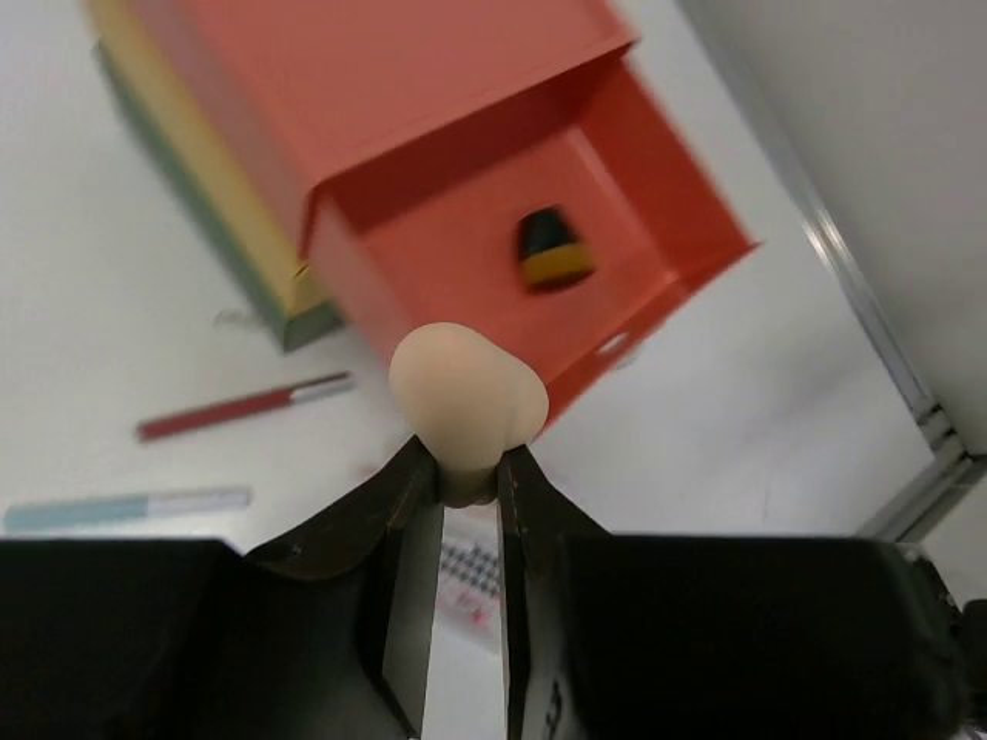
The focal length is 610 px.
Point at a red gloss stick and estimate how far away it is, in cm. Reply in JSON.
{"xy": [324, 386], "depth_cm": 41.4}
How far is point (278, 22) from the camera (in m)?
0.22
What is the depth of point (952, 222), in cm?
61.0
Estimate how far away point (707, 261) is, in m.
0.33
